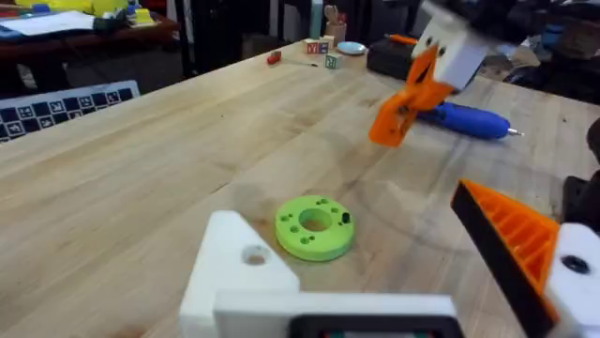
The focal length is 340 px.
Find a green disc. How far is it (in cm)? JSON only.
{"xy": [313, 220], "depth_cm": 40.3}
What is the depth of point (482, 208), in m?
0.143
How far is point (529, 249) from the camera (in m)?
0.123
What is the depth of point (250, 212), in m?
0.413
